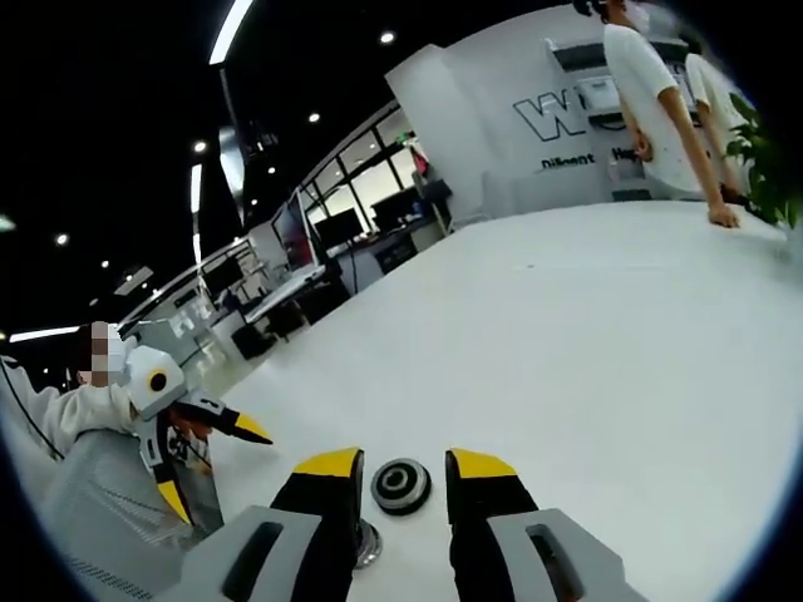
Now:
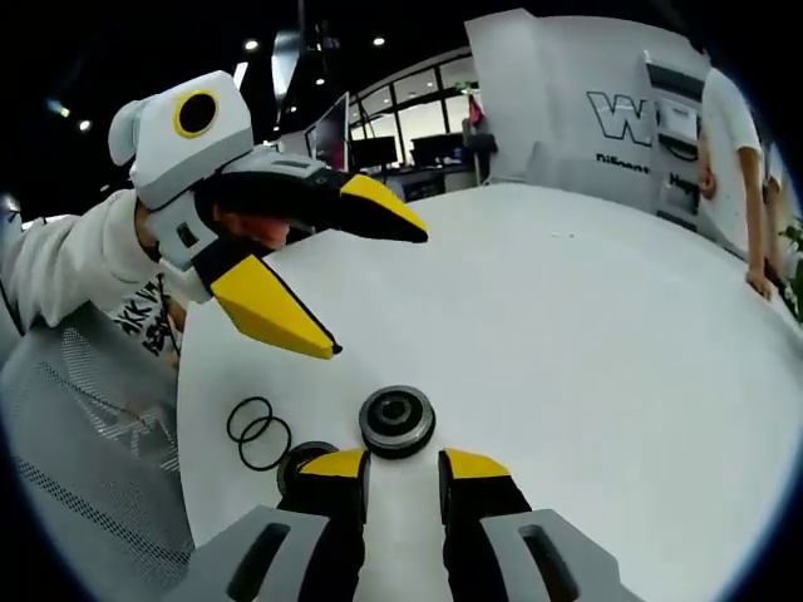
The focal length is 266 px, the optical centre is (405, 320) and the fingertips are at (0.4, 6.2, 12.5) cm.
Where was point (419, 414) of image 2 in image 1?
[415, 478]
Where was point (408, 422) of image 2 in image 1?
[407, 485]
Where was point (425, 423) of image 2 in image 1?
[422, 483]
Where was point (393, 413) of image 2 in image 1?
[395, 481]
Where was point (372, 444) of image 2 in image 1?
[384, 508]
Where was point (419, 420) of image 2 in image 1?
[416, 483]
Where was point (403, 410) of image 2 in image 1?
[402, 478]
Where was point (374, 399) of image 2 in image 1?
[379, 474]
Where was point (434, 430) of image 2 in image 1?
[431, 487]
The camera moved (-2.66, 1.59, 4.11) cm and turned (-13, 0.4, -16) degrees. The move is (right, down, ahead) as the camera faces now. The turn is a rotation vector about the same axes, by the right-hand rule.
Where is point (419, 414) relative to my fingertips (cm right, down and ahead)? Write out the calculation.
Same point in image 1: (415, 478)
Lens distortion: too large to triangulate
Estimated depth ≈ 13.6 cm
Right of the camera ≈ 0.8 cm
Down from the camera ≈ 5.0 cm
From the fingertips = (right, down, depth) - fingertips = (0.8, 5.0, 13.6) - (0.4, 6.2, 12.5) = (0.4, -1.2, 1.1) cm
Would closing now pinch that exact spot? maybe
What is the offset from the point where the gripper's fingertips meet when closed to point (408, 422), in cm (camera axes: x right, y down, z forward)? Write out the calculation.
Same point in image 1: (407, 485)
Lens distortion: too large to triangulate
Estimated depth ≈ 13.3 cm
Right of the camera ≈ 0.2 cm
Down from the camera ≈ 5.3 cm
From the fingertips = (right, down, depth) - fingertips = (0.2, 5.3, 13.3) - (0.4, 6.2, 12.5) = (-0.2, -0.9, 0.8) cm
Would closing now pinch that exact spot? maybe
